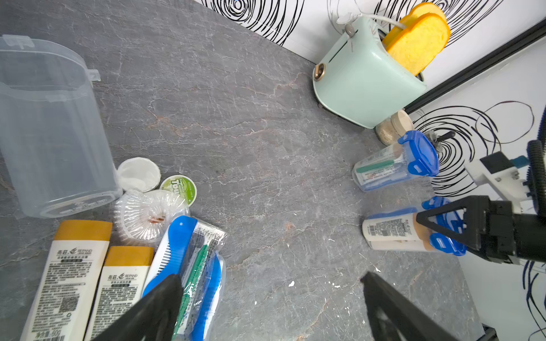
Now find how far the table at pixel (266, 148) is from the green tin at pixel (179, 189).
I get 170 millimetres.
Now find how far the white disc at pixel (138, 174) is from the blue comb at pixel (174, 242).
I get 94 millimetres.
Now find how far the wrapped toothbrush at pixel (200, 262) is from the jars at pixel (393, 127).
I get 589 millimetres.
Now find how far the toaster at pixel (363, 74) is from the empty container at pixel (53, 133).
I get 477 millimetres.
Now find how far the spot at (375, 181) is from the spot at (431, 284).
I get 305 millimetres.
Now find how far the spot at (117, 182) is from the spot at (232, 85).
I get 256 millimetres.
